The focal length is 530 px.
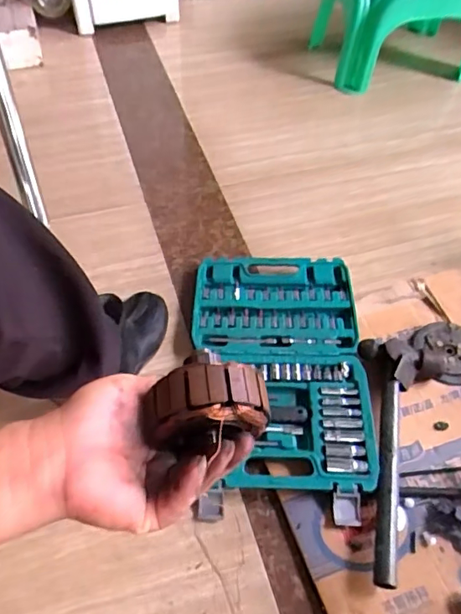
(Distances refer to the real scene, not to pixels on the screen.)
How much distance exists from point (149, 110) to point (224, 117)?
0.181 meters

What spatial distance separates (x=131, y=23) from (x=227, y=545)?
142.5 centimetres

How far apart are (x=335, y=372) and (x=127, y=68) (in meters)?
0.986

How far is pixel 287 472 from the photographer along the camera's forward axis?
0.686 metres

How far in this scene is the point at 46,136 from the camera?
3.824 feet

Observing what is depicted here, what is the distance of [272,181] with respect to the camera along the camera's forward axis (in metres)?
1.106

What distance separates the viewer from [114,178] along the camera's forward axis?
3.597 ft

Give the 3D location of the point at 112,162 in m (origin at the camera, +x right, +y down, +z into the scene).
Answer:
(-0.255, -0.314, 1.129)

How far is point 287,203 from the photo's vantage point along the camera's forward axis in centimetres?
106.1

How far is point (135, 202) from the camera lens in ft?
3.400

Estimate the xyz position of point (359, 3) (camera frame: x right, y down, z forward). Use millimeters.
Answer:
(310, -728, 1261)

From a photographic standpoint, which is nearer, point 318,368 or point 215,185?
point 318,368

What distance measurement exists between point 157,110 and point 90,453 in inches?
43.92

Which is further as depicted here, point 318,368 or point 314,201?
point 314,201

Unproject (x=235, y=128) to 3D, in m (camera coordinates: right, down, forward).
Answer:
(0.013, -0.422, 1.242)

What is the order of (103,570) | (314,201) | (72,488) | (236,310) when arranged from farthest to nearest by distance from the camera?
(314,201) → (236,310) → (103,570) → (72,488)

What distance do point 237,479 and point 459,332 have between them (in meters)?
0.424

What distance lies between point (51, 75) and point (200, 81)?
383mm

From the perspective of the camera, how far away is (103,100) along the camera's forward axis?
1.268m

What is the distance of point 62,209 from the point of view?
39.97 inches

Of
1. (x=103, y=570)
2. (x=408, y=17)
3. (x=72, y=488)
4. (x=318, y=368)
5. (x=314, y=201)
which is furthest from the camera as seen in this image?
(x=408, y=17)

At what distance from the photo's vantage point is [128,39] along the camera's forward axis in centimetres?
149.3

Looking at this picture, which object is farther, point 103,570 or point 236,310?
point 236,310
